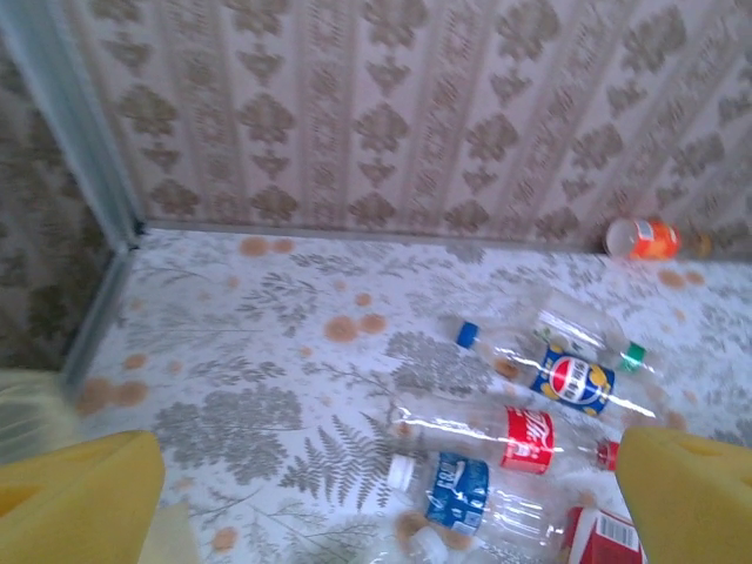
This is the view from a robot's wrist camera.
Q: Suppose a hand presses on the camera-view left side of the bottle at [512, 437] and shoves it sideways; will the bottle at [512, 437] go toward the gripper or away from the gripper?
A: away from the gripper
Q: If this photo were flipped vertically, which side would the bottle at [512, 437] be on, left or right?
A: right
